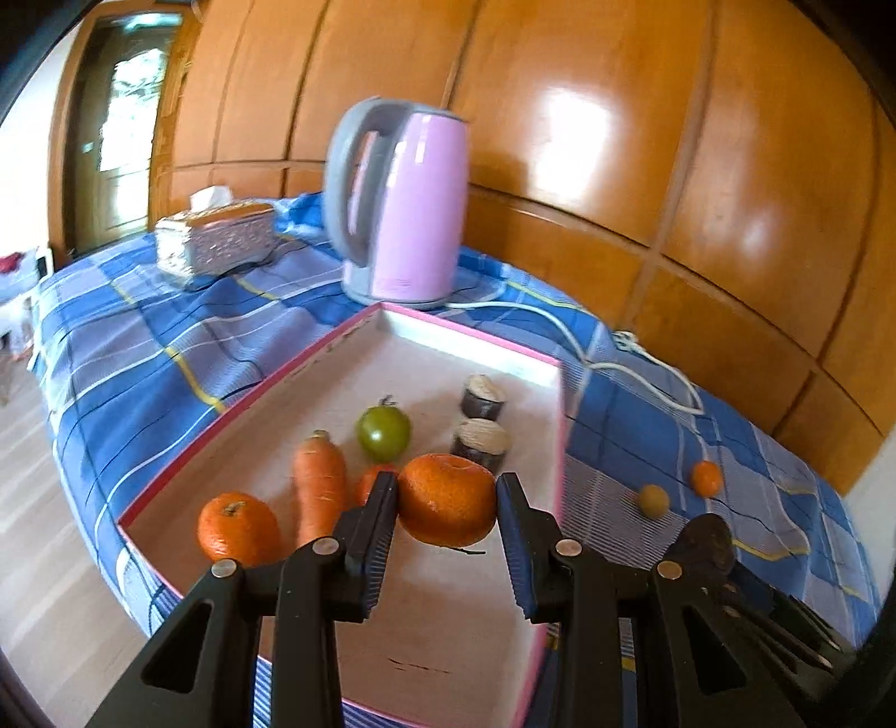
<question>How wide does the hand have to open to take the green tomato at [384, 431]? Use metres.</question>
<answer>0.034 m</answer>
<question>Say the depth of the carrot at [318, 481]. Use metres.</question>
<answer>0.155 m</answer>
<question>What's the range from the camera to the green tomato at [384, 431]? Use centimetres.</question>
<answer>19.6 cm</answer>
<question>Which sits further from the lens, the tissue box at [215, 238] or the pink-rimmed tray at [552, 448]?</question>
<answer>The tissue box</answer>
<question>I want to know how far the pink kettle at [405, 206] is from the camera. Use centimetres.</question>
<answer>32.8 cm</answer>
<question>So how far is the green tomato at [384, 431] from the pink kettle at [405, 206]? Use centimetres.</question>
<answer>25.6 cm</answer>
